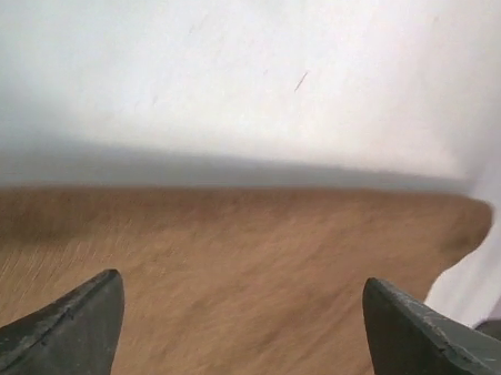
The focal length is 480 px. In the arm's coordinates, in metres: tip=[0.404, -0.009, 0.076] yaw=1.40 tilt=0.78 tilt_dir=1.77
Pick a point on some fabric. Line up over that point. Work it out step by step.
Fabric: at (247, 263)
Spot straight below the gripper: (133, 205)
Offset right in the picture ≈ 0.059 m
Offset up in the picture ≈ -0.063 m
Picture right, in the arm's axes = (cos(yaw), sin(yaw)) = (cos(1.40), sin(1.40)) = (0.170, 0.985)
Picture up, in the arm's axes = (-sin(yaw), cos(yaw)) = (-0.985, 0.170)
Move = offset right × picture right + offset up × picture up = 0.059 × (0.170, 0.985) + (-0.063) × (-0.985, 0.170) = (0.072, 0.047) m
Target = tip + move = (0.404, -0.009) + (0.072, 0.047) = (0.476, 0.038) m
Length of the move = √(0.072² + 0.047²) = 0.086 m
Lined up before the move (within 0.02 m)? 0.086 ≥ 0.02, so no
